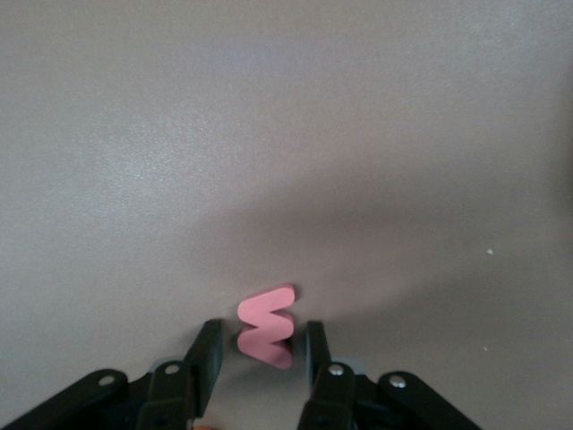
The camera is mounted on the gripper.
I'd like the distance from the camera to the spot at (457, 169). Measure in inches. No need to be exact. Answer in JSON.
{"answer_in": 6}

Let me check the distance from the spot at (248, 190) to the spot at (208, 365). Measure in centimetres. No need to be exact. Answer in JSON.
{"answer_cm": 7}

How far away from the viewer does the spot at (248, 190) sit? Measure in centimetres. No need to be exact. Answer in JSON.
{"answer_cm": 15}

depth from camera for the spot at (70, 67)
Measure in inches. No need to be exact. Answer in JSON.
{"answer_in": 6}

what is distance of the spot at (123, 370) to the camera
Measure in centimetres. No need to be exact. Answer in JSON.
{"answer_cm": 16}

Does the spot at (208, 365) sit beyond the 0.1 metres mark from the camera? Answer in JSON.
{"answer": true}

